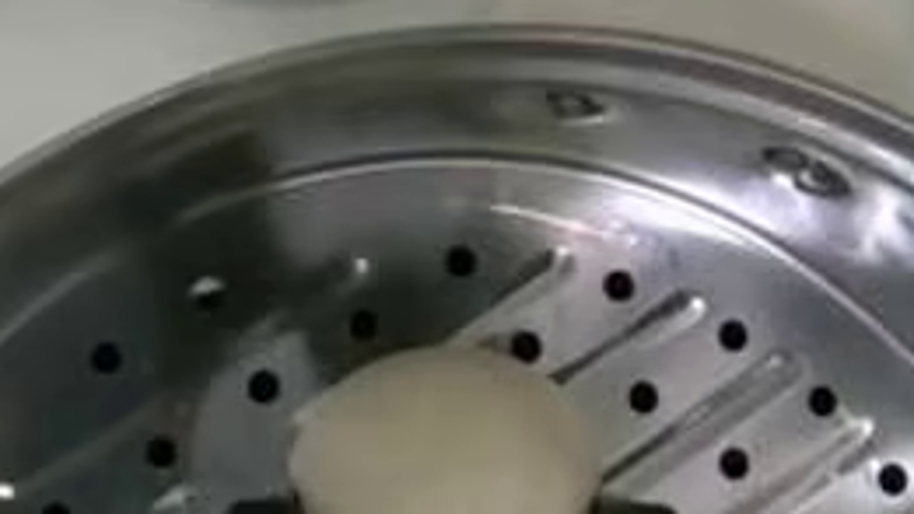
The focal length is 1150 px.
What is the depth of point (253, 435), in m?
0.24
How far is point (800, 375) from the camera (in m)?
0.25
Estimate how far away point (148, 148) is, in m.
0.17
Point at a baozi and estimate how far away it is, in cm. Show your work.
Position in the image: (442, 505)
Opposite edges: (295, 486), (597, 486)
Size in pixels = 597 - 295 = 302 px
Physical size ~ 6.1 cm
Distance = focal length * physical size / size in pixels = 1150 * 6.1 / 302 = 23.2 cm
